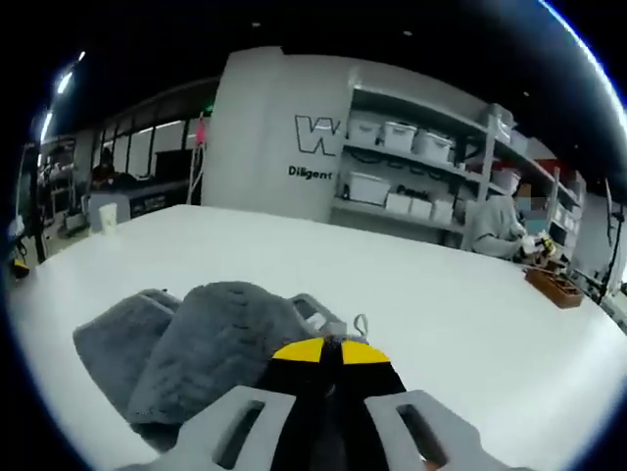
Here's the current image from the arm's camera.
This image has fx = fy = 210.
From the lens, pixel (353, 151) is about 2.2 meters away.
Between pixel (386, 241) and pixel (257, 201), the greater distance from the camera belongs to pixel (257, 201).
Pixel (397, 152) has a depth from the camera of 1.6 meters.
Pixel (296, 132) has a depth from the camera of 2.2 meters.
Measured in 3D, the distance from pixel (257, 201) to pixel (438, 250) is 2.2 meters.
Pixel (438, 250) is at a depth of 0.7 meters.
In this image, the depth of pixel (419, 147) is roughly 1.7 meters.
